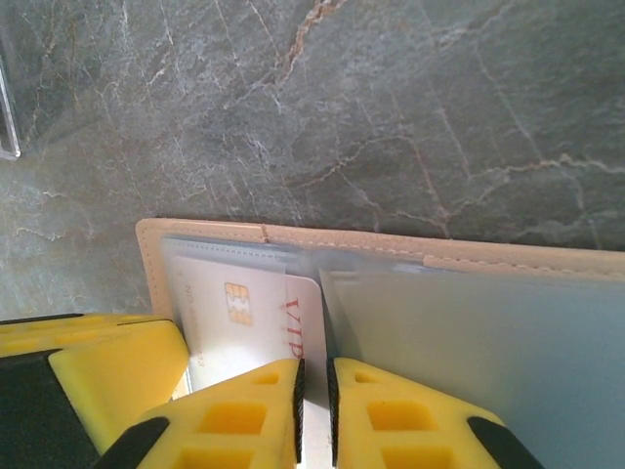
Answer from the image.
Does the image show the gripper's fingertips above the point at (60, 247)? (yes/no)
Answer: No.
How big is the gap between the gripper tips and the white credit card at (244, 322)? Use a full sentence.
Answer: Measured at the fingertips, my distance to the white credit card at (244, 322) is 0.028 m.
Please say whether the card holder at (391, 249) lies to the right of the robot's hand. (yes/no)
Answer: yes
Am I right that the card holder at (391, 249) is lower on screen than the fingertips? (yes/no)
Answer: No.
